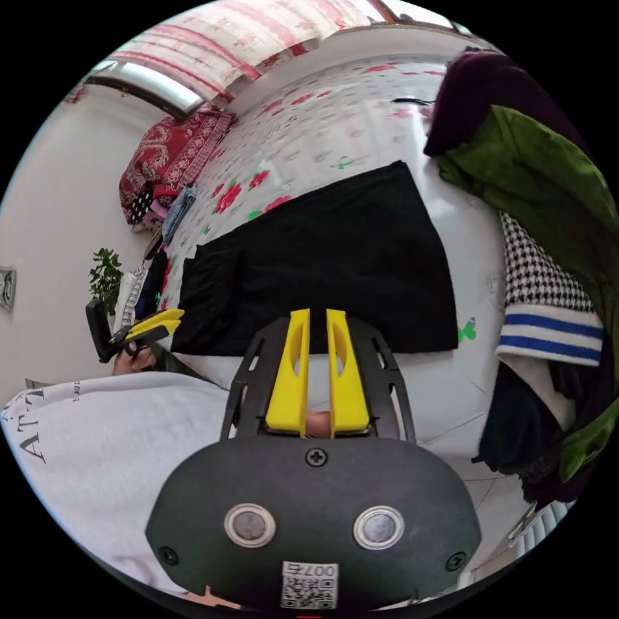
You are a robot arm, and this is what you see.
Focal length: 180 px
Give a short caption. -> Black garment laid on a floral bed
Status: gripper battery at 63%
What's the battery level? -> 63%
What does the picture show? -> A gripper with yellow jaws is in front of a black garment spread on a floral-covered bed, with piles of clothes on either side and a second gripper at the left.
For my depth test, please say which of the surface at 292,231 and the surface at 426,369 is the farther object. -> the surface at 292,231
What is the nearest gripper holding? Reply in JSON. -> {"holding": null}
Am I right that the surface at 436,428 is closer to the camera than the pants @ 322,258, or not? -> yes
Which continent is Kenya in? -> Kenya is in Africa.
